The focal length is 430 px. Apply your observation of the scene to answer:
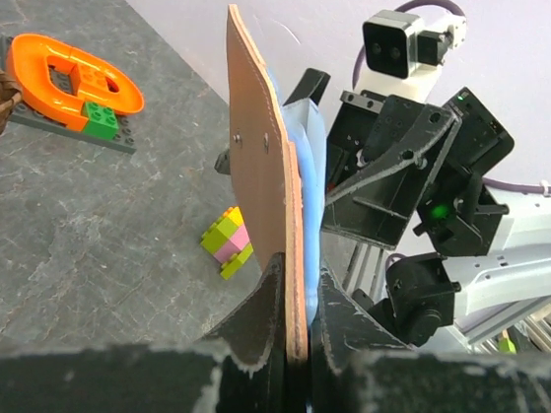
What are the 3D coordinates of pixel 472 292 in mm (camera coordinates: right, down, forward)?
(222, 97, 463)

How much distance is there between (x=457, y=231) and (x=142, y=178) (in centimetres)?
33.9

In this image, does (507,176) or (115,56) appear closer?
(115,56)

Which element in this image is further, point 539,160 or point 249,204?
point 539,160

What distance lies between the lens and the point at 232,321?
90mm

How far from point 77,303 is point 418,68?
1.044 ft

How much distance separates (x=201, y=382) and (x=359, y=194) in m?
0.238

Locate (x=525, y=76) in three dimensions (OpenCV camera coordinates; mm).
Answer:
(403, -210, 656)

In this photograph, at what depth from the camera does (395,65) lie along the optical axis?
12.58 inches

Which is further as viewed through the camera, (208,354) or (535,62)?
(535,62)

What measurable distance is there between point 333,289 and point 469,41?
69.3 centimetres

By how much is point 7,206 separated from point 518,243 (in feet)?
1.549

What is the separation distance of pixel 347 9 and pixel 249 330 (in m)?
0.727

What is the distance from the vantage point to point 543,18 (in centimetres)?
62.3

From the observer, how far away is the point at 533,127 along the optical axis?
0.676 m

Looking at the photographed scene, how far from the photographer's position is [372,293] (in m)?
0.673

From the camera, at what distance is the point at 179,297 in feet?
1.341

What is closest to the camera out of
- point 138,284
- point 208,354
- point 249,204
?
point 208,354

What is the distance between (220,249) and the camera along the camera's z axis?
47.5 centimetres

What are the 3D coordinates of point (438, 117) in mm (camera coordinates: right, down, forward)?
(108, -59, 275)

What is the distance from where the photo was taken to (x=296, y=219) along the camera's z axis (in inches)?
4.31

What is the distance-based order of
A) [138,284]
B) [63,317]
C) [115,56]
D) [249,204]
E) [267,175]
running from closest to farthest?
[267,175] < [249,204] < [63,317] < [138,284] < [115,56]

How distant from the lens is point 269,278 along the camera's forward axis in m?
0.117
